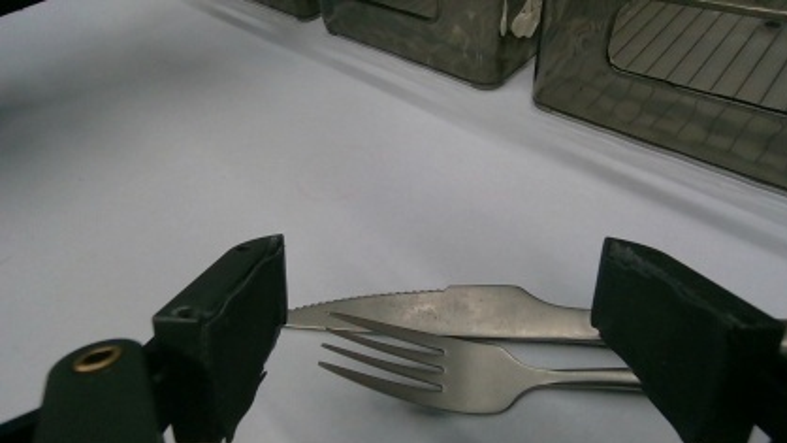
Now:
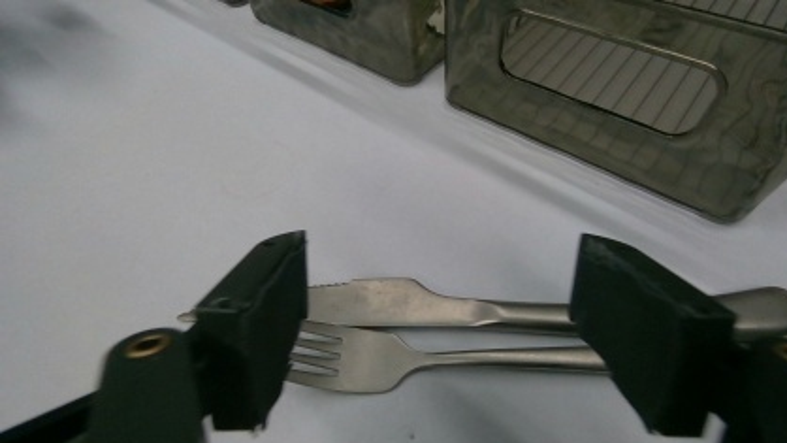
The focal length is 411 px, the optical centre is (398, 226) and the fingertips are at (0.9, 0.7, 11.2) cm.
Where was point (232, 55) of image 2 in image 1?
[304, 65]
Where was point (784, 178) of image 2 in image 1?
out of view
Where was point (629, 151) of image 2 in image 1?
[759, 146]
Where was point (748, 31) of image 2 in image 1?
out of view
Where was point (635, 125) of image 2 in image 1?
[767, 112]
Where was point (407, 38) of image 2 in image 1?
[491, 40]
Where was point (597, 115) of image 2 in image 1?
[719, 106]
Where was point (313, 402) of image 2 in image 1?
[415, 421]
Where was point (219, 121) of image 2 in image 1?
[293, 126]
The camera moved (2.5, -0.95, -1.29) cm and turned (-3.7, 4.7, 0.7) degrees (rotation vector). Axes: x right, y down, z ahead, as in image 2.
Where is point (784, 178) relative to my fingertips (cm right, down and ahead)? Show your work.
In image 1: out of view, so can't triangulate
Depth by eye ≈ 14.6 cm
Right of the camera = (x - centre x) * depth / focal length = (784 - 398) * 14.6 / 411 = 13.7 cm
Down from the camera = (y - centre y) * depth / focal length = (178 - 226) * 14.6 / 411 = -1.7 cm
From the fingertips = (right, down, depth) - fingertips = (13.7, -1.7, 14.6) - (0.9, 0.7, 11.2) = (12.8, -2.4, 3.4) cm
If I closed now, would that point be between the fingertips? no
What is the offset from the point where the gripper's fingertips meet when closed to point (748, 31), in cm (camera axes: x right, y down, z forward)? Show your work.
In image 1: out of view, so can't triangulate
Depth by eye ≈ 12.2 cm
Right of the camera = (x - centre x) * depth / focal length = (748 - 398) * 12.2 / 411 = 10.4 cm
Down from the camera = (y - centre y) * depth / focal length = (31 - 226) * 12.2 / 411 = -5.8 cm
From the fingertips = (right, down, depth) - fingertips = (10.4, -5.8, 12.2) - (0.9, 0.7, 11.2) = (9.5, -6.5, 1.0) cm
If I closed now, would that point be between the fingertips? no
